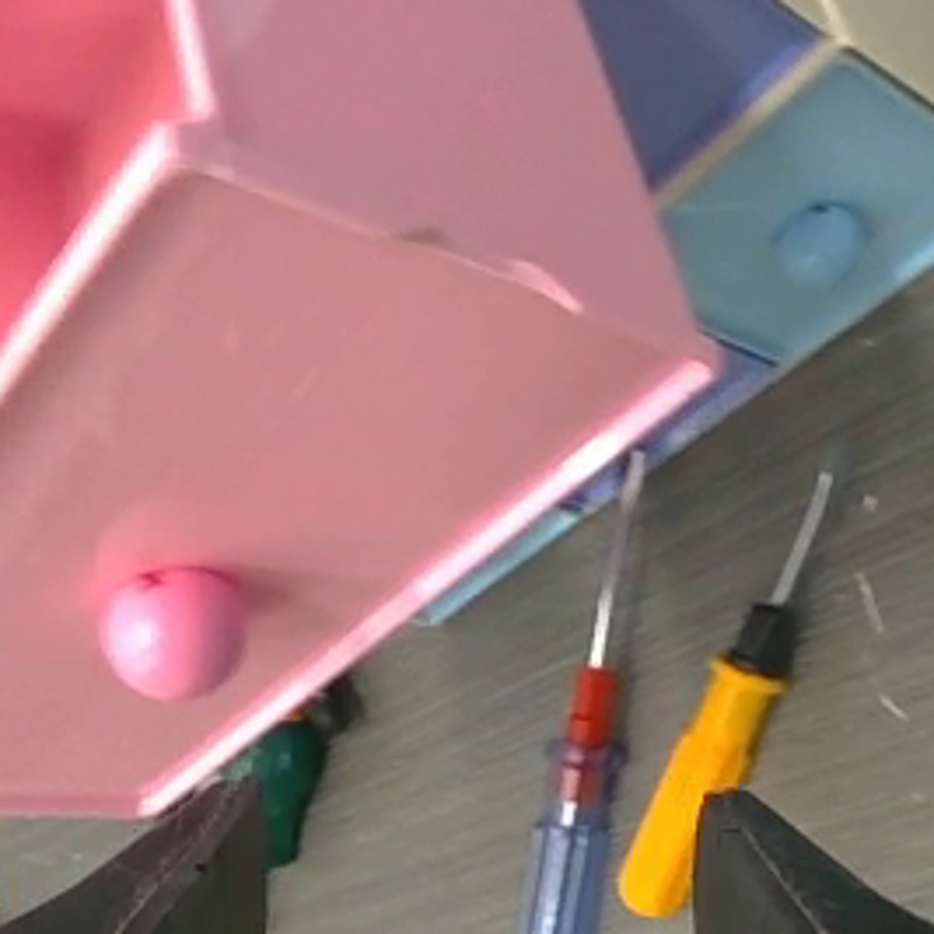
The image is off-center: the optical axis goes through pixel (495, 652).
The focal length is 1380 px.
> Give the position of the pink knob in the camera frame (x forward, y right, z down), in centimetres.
(18.0, -4.2, -0.4)
